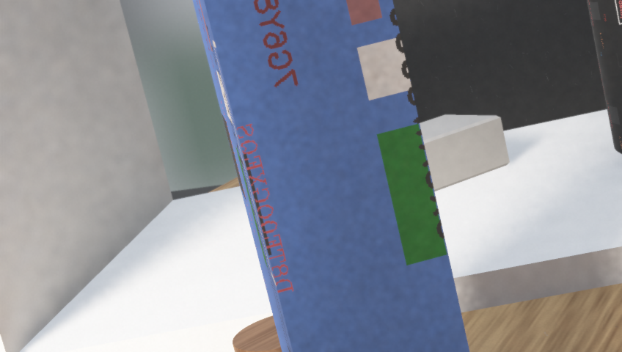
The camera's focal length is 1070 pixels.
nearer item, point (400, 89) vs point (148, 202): point (400, 89)
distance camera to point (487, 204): 522 mm
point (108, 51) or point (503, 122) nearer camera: point (108, 51)
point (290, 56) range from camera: 228 mm
